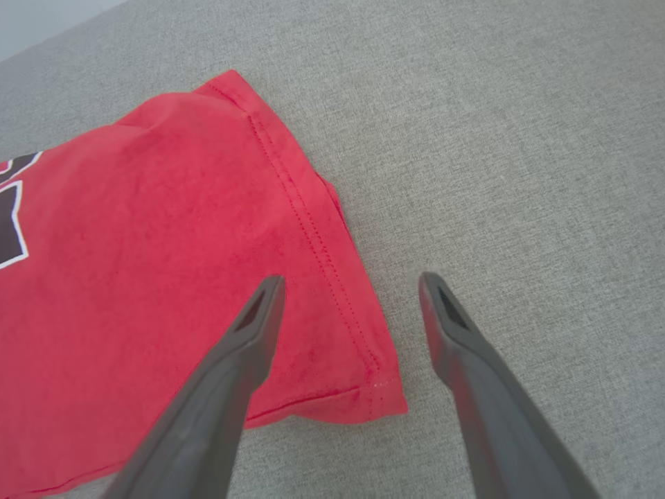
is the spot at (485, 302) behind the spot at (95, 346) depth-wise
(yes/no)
no

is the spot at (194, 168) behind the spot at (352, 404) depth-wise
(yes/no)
yes

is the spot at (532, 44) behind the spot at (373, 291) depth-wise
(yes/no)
yes

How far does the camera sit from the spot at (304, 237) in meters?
about 0.17 meters

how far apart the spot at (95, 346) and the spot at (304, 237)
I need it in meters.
about 0.12 meters

